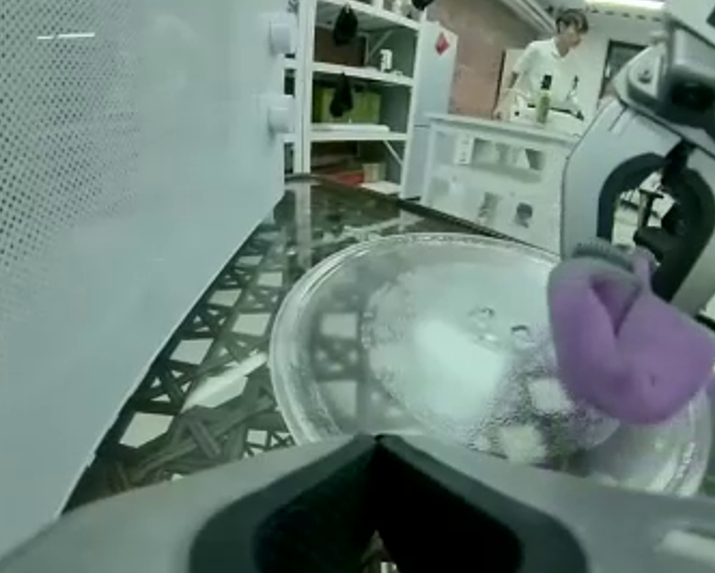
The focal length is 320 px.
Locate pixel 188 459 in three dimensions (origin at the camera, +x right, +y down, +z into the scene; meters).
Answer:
(-0.076, 0.077, 0.128)

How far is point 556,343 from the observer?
0.123m

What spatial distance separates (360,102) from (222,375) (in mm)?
2434

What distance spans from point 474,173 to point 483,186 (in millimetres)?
85

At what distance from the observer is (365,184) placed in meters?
2.456

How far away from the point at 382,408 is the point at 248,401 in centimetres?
6.8

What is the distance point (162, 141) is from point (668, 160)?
0.788ft

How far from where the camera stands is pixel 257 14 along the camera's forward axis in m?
0.205

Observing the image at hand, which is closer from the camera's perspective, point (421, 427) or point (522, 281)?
point (421, 427)

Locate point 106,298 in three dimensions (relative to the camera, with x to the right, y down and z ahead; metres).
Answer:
(-0.096, 0.005, 0.109)

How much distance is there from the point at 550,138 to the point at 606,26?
5.004 meters

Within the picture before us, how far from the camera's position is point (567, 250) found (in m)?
0.140

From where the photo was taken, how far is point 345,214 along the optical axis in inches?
14.78

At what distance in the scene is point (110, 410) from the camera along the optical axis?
109 millimetres

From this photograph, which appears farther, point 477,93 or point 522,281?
point 477,93

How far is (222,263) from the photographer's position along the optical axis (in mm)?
217

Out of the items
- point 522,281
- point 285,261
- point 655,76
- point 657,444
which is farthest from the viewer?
point 285,261

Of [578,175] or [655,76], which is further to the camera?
[578,175]

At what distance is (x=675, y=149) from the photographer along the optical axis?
4.14 inches

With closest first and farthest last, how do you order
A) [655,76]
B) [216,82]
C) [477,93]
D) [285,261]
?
[655,76]
[216,82]
[285,261]
[477,93]

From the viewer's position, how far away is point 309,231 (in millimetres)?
338

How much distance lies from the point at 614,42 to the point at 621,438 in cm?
600.6

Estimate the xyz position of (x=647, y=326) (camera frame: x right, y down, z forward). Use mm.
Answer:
(116, 17, 103)
